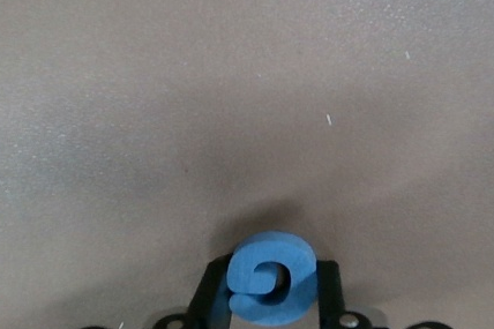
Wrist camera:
(1) Is the blue letter small enough across to fit a 2 in opening? True or false?
Solution: true
